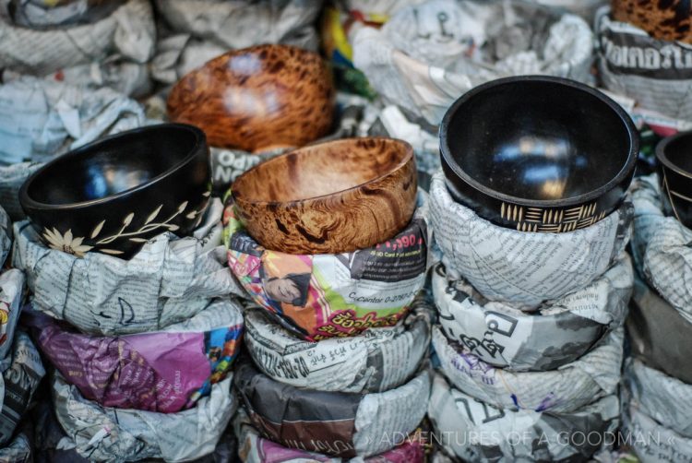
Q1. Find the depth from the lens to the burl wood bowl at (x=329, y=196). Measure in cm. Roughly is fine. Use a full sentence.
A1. From the viewpoint of this photo, the burl wood bowl at (x=329, y=196) is 60 cm away.

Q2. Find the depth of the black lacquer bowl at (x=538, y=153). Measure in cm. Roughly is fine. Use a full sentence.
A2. From the viewpoint of this photo, the black lacquer bowl at (x=538, y=153) is 68 cm away.

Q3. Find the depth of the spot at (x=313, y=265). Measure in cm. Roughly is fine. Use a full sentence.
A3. From the viewpoint of this photo, the spot at (x=313, y=265) is 62 cm away.

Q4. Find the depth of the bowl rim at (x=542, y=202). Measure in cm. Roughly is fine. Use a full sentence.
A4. From the viewpoint of this photo, the bowl rim at (x=542, y=202) is 57 cm away.

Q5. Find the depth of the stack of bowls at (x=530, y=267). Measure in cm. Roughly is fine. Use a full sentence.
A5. From the viewpoint of this photo, the stack of bowls at (x=530, y=267) is 59 cm away.

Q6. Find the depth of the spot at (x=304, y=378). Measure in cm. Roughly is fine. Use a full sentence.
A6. From the viewpoint of this photo, the spot at (x=304, y=378) is 65 cm away.

